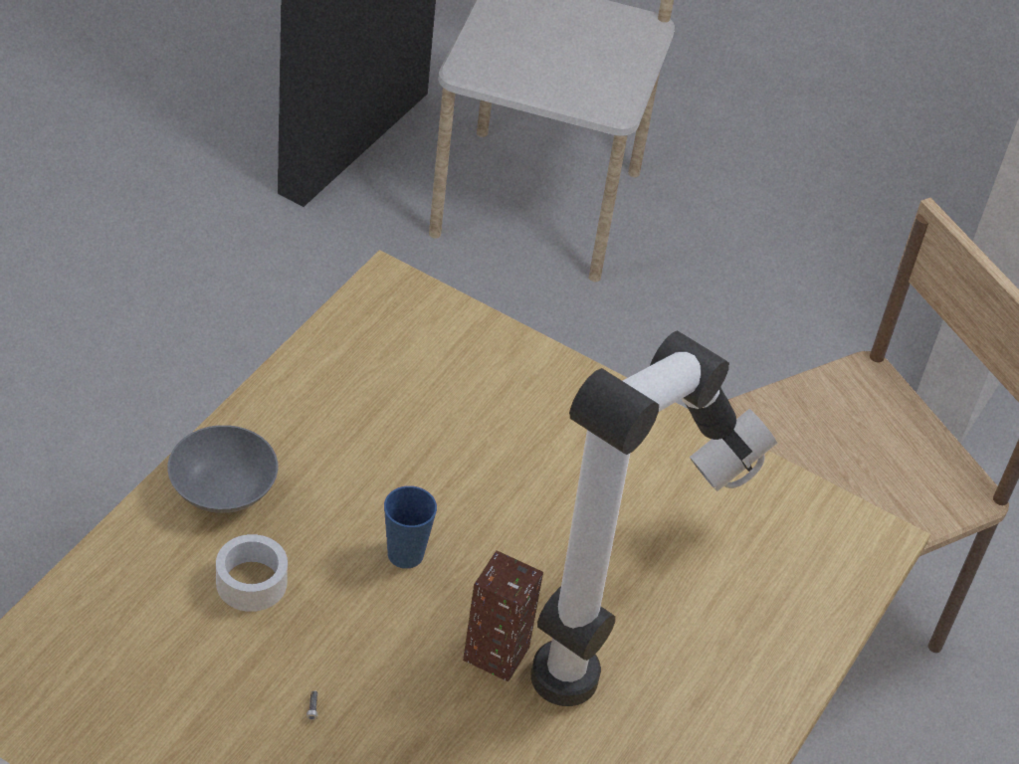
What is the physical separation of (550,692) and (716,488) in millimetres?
388

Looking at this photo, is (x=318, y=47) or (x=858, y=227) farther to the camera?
(x=858, y=227)

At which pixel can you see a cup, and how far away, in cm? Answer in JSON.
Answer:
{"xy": [408, 524], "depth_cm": 292.9}

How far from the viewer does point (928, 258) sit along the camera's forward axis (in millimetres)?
3540

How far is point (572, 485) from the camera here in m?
3.06

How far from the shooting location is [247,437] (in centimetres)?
300.7

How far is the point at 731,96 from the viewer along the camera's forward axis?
16.410 ft

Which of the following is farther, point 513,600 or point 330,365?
point 330,365

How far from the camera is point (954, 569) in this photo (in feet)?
13.27

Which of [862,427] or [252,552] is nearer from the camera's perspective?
[252,552]

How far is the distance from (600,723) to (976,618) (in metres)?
1.44

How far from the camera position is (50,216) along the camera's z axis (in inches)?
176.12

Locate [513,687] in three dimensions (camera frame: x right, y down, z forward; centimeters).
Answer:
(0.6, 42.9, 279.8)

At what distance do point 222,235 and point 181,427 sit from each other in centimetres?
57.7

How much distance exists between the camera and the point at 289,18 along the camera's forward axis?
4.21 m

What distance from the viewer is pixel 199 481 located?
2985 mm

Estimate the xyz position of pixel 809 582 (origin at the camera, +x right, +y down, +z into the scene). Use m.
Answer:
(0.448, 0.299, 2.977)

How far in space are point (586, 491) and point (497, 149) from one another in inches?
95.27
